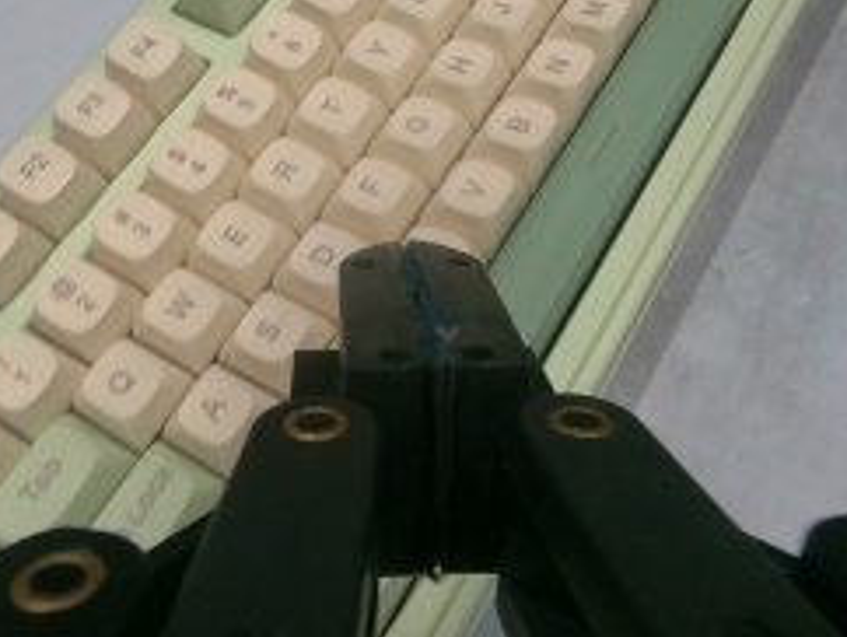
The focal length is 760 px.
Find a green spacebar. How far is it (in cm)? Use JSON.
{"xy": [610, 131], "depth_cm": 15.9}
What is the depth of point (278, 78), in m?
0.172
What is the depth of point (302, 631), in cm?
5.3
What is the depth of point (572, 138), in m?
0.166
